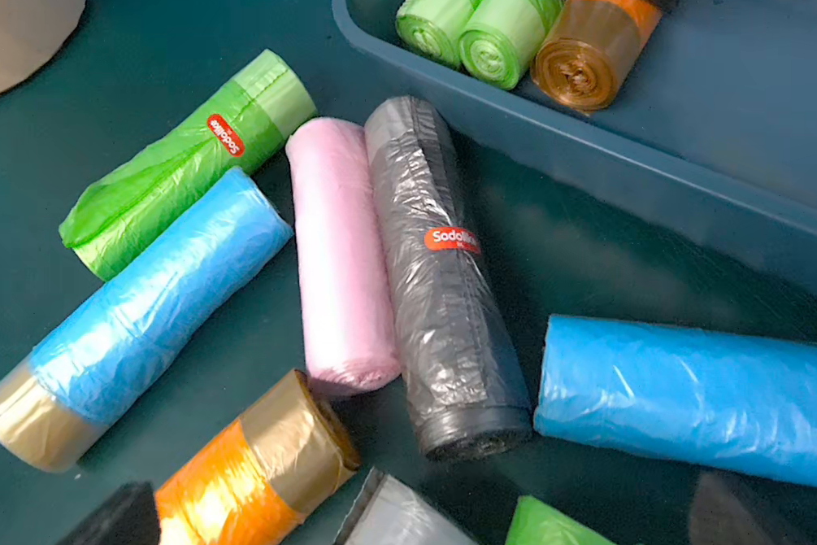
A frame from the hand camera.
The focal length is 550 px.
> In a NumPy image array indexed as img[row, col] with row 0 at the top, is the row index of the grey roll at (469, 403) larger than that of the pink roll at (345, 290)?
Yes
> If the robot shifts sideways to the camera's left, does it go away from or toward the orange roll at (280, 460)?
Toward
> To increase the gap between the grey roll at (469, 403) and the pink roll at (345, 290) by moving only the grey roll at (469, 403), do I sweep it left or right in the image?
Right
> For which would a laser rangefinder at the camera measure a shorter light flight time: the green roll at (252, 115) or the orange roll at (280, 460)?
The orange roll
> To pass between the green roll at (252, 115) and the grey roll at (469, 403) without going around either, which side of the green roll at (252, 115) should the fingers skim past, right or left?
Right
